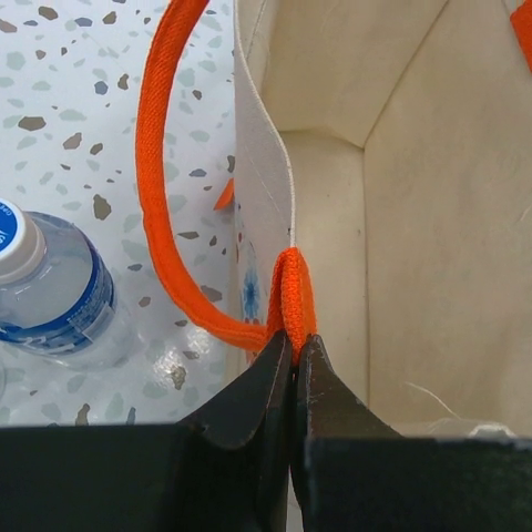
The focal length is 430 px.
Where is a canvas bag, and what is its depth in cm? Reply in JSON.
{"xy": [437, 146], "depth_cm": 33.4}
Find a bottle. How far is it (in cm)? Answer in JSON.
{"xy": [38, 288], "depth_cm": 18.6}
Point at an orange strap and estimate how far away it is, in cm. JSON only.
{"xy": [290, 313], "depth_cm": 13.2}
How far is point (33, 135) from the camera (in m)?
0.384
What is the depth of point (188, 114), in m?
0.433
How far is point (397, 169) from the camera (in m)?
0.390
